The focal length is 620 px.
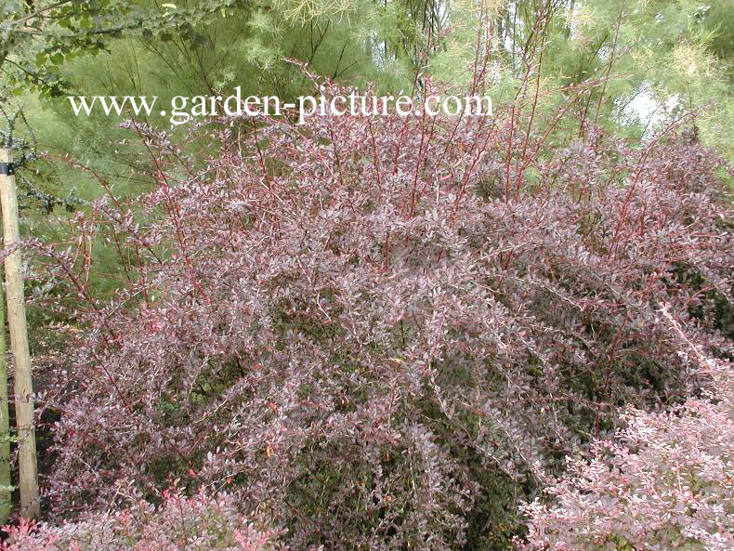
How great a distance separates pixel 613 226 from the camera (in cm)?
250

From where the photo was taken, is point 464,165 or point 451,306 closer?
point 451,306

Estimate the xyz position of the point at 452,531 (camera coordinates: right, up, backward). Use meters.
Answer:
(0.28, -0.85, -2.05)

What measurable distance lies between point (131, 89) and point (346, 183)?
119 inches

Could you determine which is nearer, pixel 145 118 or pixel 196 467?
pixel 196 467

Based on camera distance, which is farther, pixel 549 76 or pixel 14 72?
pixel 549 76

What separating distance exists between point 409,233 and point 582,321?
749 mm

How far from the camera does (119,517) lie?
153cm

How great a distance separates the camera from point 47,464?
280 centimetres

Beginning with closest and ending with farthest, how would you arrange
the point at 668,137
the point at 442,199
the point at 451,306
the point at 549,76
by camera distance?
1. the point at 451,306
2. the point at 442,199
3. the point at 668,137
4. the point at 549,76

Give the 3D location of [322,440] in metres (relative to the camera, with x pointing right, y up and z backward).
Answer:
(-0.14, -0.53, -2.01)

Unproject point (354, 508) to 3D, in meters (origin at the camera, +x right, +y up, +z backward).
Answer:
(-0.04, -0.76, -2.03)

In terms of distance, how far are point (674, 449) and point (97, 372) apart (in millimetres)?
1906

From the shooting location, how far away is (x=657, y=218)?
2.62 metres

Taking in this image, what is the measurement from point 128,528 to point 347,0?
3362mm

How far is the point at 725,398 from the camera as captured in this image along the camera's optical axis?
65.6 inches

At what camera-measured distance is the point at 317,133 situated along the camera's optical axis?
2398mm

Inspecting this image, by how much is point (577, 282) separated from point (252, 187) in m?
1.38

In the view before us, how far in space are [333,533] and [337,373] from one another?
0.49 m

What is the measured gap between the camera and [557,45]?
4439mm

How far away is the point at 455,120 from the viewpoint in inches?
105

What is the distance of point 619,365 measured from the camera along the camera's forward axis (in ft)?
7.55

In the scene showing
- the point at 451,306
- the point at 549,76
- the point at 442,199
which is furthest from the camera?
the point at 549,76
